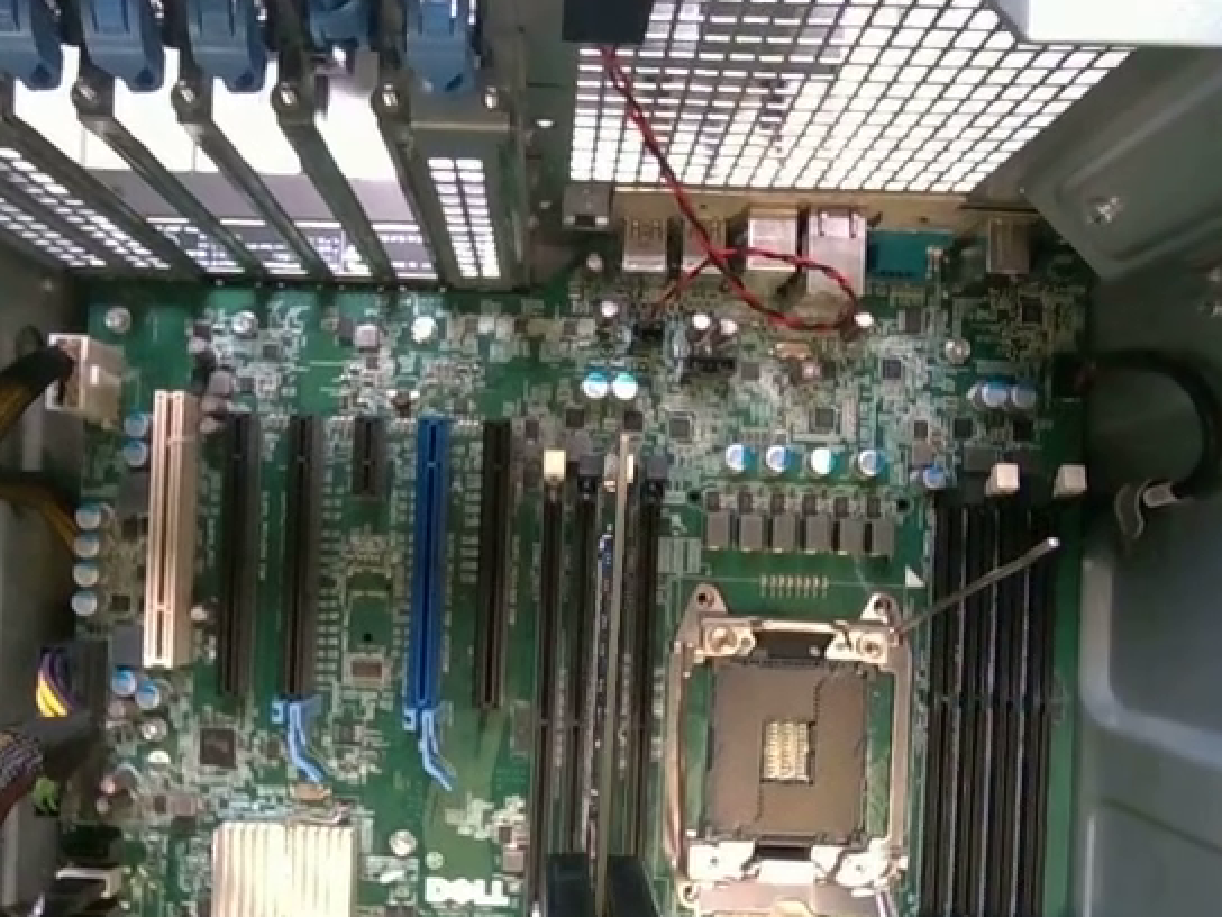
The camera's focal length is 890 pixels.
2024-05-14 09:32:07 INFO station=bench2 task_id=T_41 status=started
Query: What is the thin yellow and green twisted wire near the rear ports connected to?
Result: The twisted wire is red and black, not yellow and green.
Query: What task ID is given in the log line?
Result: T_41
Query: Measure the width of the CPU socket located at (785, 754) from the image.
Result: 7.7 centimeters.
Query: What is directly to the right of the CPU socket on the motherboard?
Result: A group of long black memory slots is next to the CPU socket on its right.
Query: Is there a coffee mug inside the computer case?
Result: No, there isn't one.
